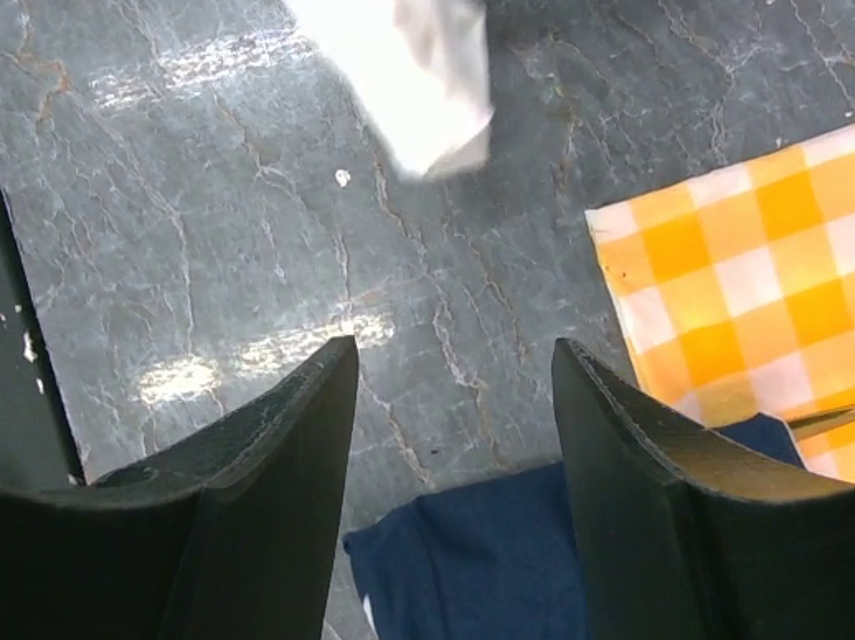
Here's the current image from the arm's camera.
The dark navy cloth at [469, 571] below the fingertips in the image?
yes

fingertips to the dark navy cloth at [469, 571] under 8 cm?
no

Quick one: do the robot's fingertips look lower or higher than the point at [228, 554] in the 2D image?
higher

